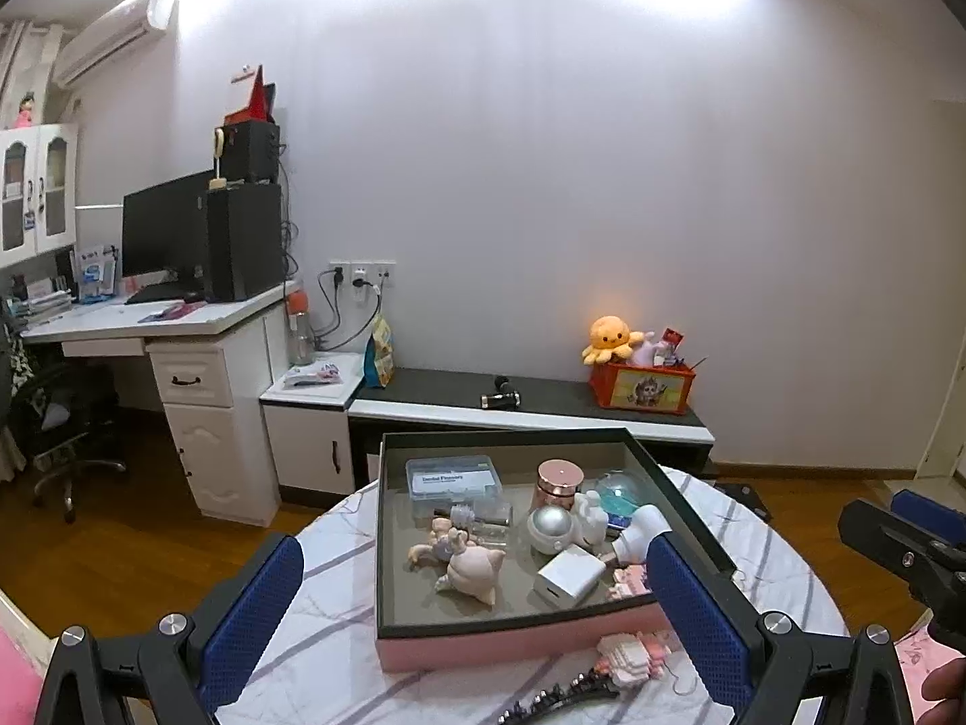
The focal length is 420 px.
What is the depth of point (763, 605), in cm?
28.9
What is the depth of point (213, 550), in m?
1.142
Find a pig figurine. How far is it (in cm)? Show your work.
Location: (475, 566)
Endpoints: (449, 561), (497, 574)
Size in the image = sqrt((497 - 449)**2 + (574 - 561)**2) = 50 px
Physical size ~ 3.8 cm
Distance = focal length * physical size / size in the image = 420 * 3.8 / 50 = 31.9 cm
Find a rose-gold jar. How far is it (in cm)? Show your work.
Location: (561, 478)
Endpoints: (536, 482), (577, 490)
Size in the image = sqrt((577 - 536)**2 + (490 - 482)**2) = 42 px
Physical size ~ 3.9 cm
Distance = focal length * physical size / size in the image = 420 * 3.9 / 42 = 39.0 cm
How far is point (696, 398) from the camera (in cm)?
153.0
